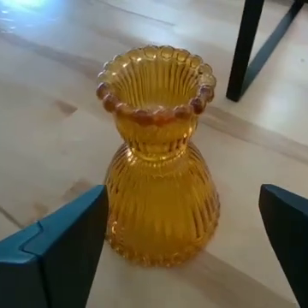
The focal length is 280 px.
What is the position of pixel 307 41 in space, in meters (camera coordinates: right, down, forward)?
(0.150, -0.110, 0.263)

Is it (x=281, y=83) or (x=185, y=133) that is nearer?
(x=185, y=133)

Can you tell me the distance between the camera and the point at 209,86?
3.87 inches

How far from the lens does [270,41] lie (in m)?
0.263

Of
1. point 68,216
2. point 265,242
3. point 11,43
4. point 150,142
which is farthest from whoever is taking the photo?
point 11,43

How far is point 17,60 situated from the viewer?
257 mm

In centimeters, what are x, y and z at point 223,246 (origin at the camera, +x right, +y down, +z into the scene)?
(3.7, 4.9, 14.6)

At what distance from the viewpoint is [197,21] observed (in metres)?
0.290

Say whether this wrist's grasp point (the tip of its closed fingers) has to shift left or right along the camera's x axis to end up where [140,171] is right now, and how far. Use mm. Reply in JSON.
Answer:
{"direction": "left", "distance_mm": 20}

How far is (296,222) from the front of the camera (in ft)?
0.269

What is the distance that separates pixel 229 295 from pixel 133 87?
106 mm

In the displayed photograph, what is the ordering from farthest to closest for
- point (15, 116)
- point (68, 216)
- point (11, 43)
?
point (11, 43) → point (15, 116) → point (68, 216)

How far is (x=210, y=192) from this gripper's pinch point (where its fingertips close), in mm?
37

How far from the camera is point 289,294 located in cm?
13.0

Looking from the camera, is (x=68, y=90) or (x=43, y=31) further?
(x=43, y=31)

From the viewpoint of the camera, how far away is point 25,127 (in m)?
0.204

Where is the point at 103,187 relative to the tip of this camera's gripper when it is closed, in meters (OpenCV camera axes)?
(-0.033, -0.006, -0.007)

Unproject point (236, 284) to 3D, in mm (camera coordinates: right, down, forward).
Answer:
(40, 64, 134)

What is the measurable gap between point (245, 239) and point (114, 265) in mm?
70

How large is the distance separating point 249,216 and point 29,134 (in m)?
0.157

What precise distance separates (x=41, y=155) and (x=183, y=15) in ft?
0.703

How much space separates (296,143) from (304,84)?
6.8 centimetres

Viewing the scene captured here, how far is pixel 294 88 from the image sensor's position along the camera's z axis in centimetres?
22.1

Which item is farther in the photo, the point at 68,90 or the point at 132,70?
the point at 68,90

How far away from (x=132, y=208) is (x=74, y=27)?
9.20 inches

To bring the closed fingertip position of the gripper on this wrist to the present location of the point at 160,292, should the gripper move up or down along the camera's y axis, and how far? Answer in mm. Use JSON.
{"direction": "down", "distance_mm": 48}

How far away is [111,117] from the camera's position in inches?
8.17
